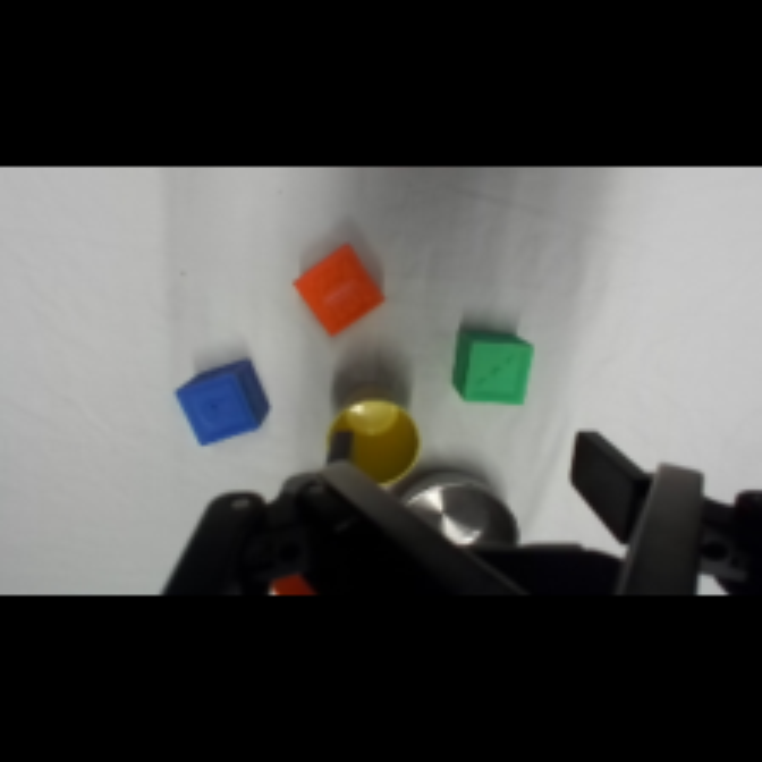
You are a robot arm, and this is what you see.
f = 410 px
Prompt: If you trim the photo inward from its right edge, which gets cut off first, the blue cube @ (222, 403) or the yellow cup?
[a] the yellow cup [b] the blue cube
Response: a

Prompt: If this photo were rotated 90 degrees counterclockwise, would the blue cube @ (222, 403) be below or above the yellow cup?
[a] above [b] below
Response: b

